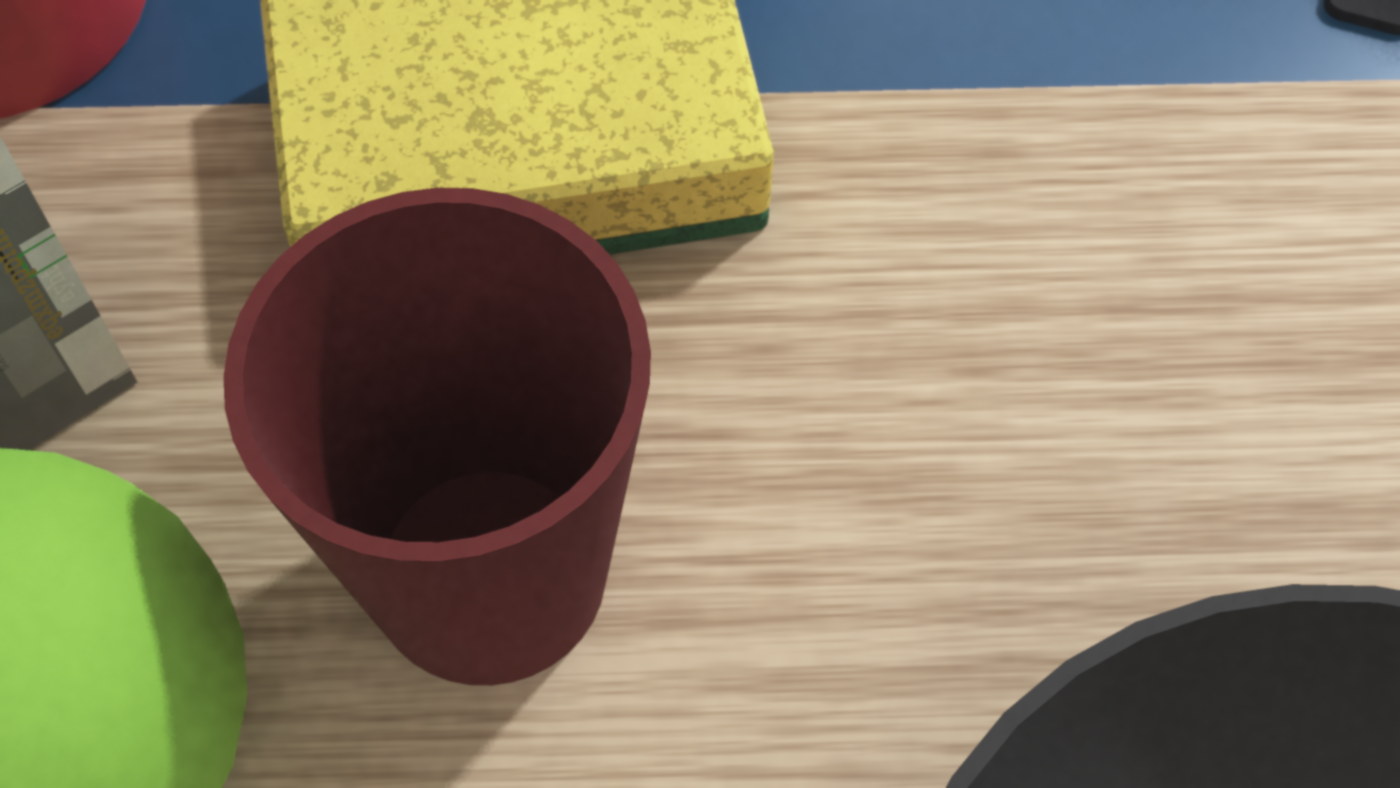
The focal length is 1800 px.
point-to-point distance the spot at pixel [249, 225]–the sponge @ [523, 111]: 6.8 cm
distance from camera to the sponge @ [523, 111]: 37.7 cm
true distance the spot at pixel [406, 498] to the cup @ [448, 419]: 2.1 cm
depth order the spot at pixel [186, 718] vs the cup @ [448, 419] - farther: the cup @ [448, 419]
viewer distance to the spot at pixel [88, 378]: 36.4 cm
